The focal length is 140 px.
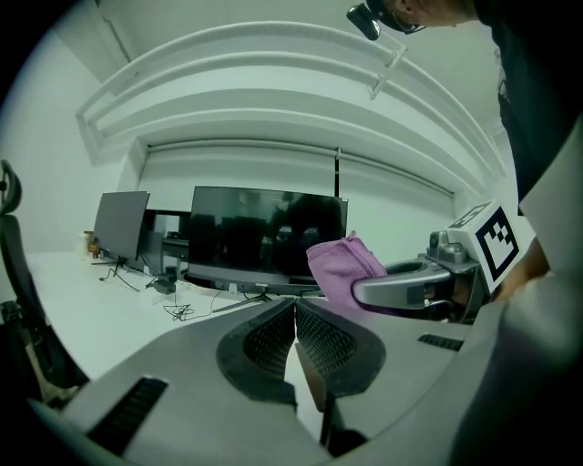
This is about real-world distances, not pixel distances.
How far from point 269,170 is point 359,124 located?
784 millimetres

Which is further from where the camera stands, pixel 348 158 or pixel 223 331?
pixel 348 158

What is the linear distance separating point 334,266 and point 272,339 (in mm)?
107

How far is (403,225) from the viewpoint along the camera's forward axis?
3.344ft

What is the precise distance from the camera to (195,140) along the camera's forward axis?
851 millimetres

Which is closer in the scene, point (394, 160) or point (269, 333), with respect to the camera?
point (269, 333)

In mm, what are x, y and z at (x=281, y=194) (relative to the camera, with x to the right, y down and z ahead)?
(-41, -137, 489)

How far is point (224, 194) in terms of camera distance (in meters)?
0.473

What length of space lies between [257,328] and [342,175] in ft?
3.676

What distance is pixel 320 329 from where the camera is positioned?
75 millimetres

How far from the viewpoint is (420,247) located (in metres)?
1.029

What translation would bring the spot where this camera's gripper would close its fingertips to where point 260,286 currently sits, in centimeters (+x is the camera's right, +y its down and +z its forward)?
(-12.7, 14.9, 37.3)

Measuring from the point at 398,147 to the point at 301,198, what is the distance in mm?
1040

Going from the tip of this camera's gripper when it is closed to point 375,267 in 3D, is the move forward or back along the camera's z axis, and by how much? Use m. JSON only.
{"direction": "forward", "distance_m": 0.036}

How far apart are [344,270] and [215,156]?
1.169 m

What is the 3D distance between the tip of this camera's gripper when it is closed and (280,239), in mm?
383

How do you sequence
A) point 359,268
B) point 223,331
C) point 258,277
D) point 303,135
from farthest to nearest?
1. point 303,135
2. point 258,277
3. point 359,268
4. point 223,331

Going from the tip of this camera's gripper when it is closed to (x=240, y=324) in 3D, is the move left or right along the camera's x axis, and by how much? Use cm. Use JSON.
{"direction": "left", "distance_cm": 3.7}

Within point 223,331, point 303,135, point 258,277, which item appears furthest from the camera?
point 303,135

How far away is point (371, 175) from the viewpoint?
101.0 centimetres

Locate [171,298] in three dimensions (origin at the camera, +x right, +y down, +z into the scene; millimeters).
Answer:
(-453, 250, 389)

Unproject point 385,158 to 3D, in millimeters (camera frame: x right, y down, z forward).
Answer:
(788, -617, 948)

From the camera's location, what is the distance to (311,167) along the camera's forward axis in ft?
3.161

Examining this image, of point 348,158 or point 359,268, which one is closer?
point 359,268

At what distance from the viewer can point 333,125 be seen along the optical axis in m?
0.781

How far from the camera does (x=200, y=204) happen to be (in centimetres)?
46.4

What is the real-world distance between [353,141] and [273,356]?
3.836 ft
